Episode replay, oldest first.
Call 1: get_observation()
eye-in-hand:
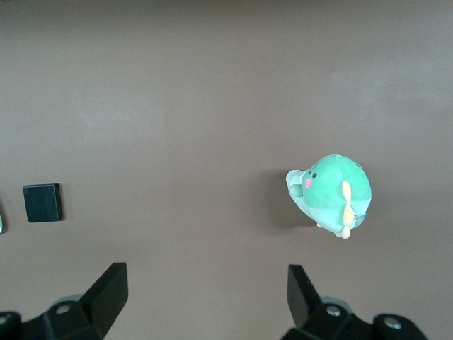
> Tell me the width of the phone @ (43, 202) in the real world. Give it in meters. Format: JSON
{"answer_m": 0.077}
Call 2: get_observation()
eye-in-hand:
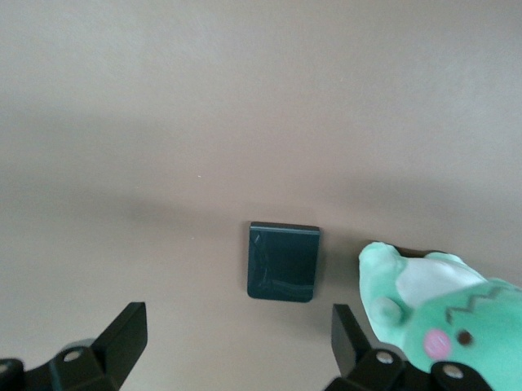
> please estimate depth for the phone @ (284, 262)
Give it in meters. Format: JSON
{"answer_m": 0.331}
